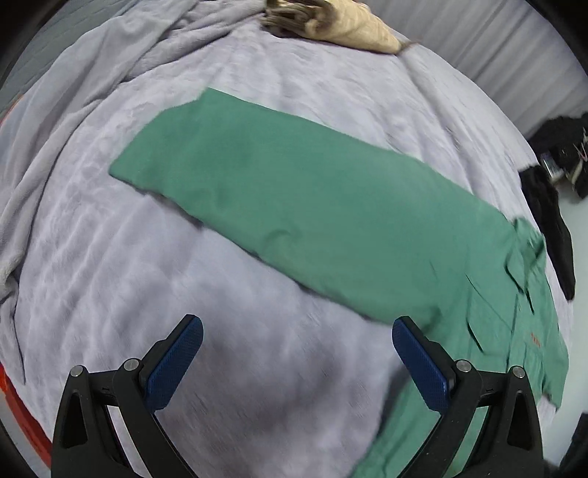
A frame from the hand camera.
the bed @ [110, 294] observed depth ... 13.9 centimetres
measured distance point [452, 192] to the bed @ [110, 294] ... 40.2 centimetres
distance between point [167, 292] and point [208, 435] ... 11.8 centimetres
point [208, 435] observed depth ... 12.0 centimetres
distance from camera to point [383, 185] ... 24.1 centimetres
lens-to-point [167, 292] distance ... 15.4 centimetres
depth to point [452, 192] ... 24.9 centimetres
point [392, 199] camera depth ... 23.6 centimetres
